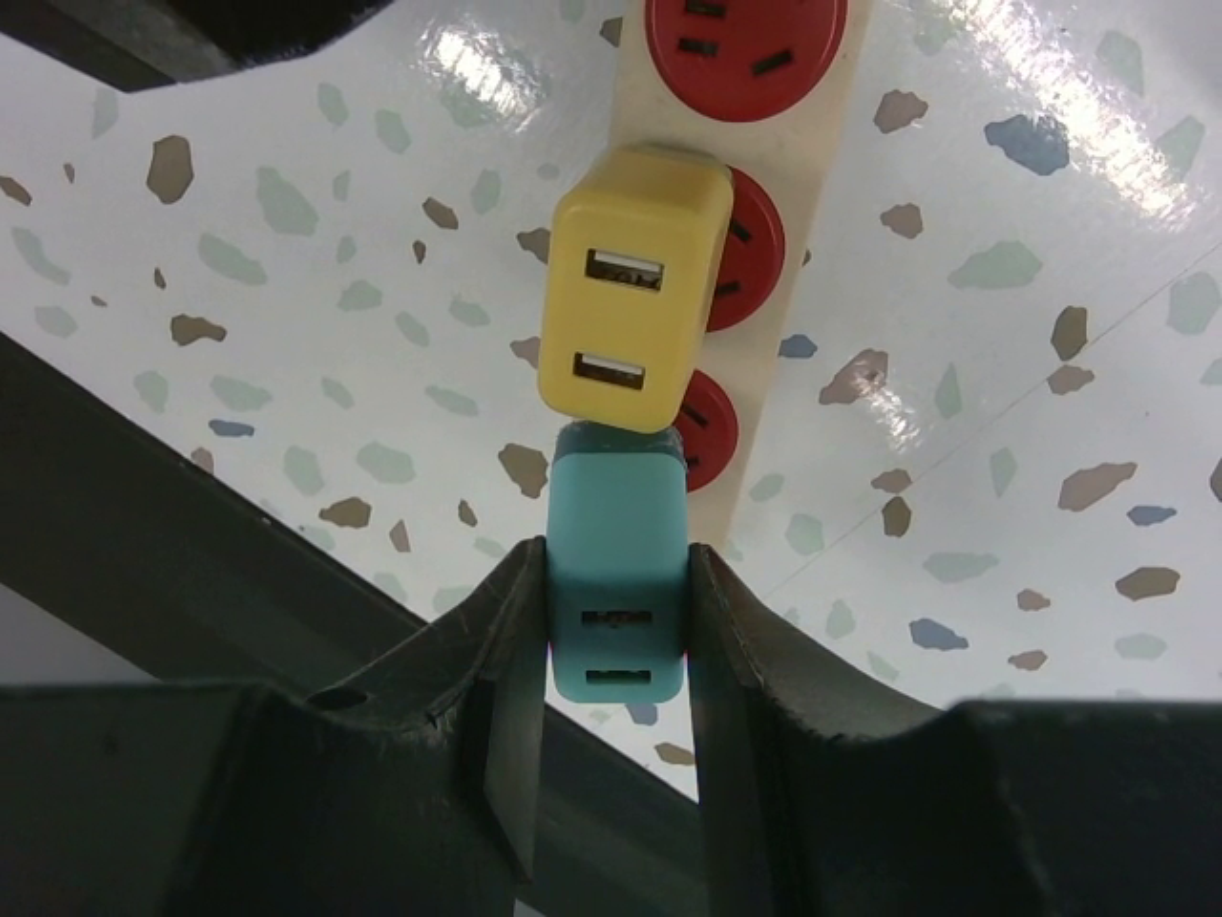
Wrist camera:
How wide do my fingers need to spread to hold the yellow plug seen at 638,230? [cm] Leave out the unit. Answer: 2.6
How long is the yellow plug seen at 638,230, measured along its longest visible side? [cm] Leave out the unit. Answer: 5.1
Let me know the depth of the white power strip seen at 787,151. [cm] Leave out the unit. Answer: 14.9
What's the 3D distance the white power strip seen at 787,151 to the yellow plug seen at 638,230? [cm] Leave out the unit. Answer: 5.3
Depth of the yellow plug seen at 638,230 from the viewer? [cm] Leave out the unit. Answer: 11.5
